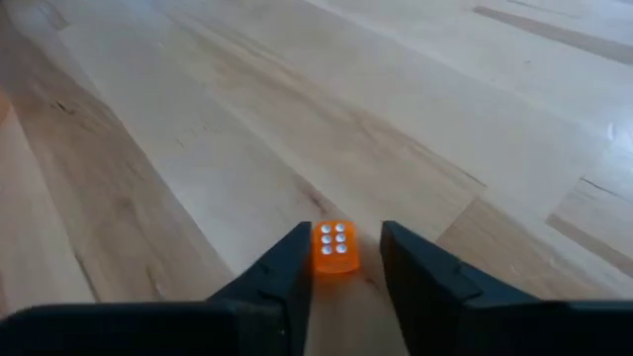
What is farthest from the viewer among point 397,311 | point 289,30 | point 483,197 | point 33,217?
point 289,30

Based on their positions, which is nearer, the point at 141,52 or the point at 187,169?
the point at 187,169

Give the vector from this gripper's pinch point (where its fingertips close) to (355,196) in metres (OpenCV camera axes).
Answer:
(0.002, -0.011, 0.013)

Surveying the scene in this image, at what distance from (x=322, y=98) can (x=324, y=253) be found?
0.268 ft

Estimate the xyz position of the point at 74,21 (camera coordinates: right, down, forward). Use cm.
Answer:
(-19.1, -11.9, 24.1)

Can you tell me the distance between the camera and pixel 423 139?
0.431ft

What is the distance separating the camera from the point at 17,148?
6.71 inches

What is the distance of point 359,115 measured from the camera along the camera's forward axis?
14.4cm

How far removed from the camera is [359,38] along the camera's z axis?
17.4 cm

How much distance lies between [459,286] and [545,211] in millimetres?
68

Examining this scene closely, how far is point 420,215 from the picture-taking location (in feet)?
0.38

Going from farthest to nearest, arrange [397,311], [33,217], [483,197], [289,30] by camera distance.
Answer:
[289,30] → [33,217] → [483,197] → [397,311]

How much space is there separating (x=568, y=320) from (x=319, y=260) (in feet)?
0.23

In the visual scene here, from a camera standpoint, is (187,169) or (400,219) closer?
(400,219)

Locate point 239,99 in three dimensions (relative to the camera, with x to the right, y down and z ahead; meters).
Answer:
(-0.043, -0.040, 0.163)

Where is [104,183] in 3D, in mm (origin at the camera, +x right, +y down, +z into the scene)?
(-102, 3, 147)

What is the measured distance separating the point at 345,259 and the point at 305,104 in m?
0.08

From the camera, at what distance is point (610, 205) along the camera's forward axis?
10.5cm

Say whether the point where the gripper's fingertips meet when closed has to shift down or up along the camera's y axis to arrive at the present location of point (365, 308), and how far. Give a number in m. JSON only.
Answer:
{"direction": "down", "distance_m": 0.023}

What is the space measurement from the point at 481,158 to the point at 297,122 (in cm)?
8.0

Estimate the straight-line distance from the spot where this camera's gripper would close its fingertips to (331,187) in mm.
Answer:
24

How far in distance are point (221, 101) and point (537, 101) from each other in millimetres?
147

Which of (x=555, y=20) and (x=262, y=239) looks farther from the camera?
(x=555, y=20)

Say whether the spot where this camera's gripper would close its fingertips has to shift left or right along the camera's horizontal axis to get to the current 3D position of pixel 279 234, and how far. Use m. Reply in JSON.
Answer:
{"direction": "left", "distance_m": 0.027}

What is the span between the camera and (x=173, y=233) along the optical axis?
0.13 meters

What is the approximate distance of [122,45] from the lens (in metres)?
0.21

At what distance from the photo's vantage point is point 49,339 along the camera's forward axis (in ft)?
0.11
